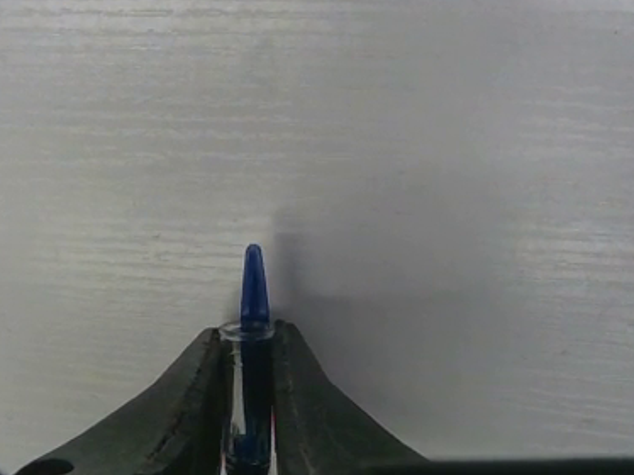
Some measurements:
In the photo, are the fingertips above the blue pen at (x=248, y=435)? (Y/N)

Y

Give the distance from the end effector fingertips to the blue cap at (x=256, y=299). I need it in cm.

1.4 centimeters

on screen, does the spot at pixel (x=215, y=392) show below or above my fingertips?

below

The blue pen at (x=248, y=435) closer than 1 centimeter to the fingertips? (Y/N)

N

